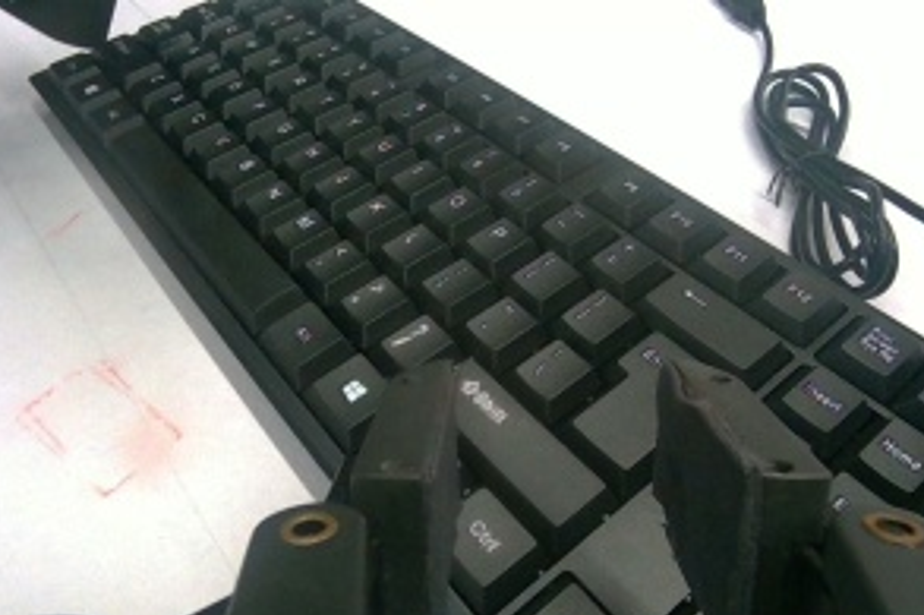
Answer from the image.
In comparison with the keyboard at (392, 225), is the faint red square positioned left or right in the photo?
left
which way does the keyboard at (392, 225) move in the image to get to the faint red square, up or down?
down
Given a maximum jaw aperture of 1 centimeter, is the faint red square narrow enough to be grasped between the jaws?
no
